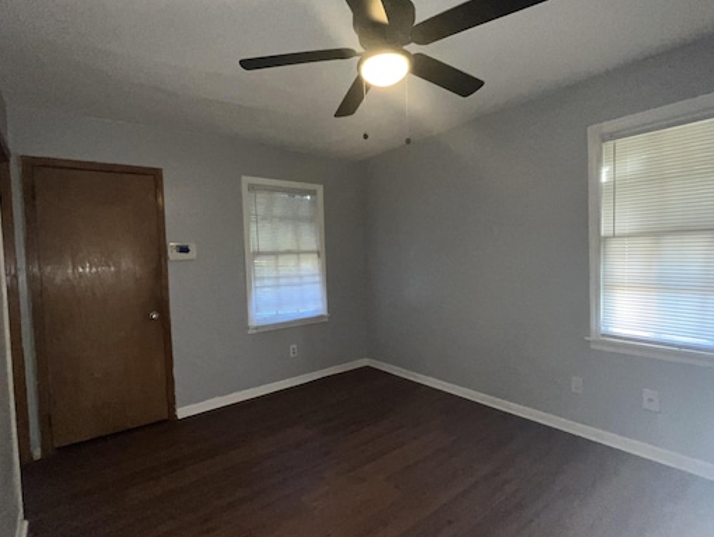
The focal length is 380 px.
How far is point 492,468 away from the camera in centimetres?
239

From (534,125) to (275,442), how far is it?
9.88 feet

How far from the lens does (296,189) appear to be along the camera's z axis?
12.8ft

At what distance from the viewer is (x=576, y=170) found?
2.74 m

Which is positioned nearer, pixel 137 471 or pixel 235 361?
pixel 137 471

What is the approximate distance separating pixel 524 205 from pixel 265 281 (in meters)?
2.37

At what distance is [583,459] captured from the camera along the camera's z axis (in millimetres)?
2491

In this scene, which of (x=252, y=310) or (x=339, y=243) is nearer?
(x=252, y=310)

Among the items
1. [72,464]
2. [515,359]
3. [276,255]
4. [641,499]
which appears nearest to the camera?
[641,499]

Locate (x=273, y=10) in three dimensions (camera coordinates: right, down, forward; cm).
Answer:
(-38, -116, 172)

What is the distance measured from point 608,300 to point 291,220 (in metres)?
2.75

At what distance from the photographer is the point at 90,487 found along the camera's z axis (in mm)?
2222

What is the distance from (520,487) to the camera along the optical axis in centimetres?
221

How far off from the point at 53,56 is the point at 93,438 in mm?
2590

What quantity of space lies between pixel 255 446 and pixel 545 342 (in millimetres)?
2285

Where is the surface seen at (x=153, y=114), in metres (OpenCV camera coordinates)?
(-1.53, -1.15, 2.80)

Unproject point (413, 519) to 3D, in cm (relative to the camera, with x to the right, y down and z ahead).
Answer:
(28, 127, 194)

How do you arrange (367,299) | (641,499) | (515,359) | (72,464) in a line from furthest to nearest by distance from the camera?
(367,299)
(515,359)
(72,464)
(641,499)

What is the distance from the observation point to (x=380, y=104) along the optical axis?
2827 millimetres

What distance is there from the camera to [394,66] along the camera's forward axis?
1555 millimetres

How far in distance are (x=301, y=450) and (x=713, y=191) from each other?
2.93 metres

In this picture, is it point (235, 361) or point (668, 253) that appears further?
point (235, 361)

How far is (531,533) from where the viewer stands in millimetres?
1849
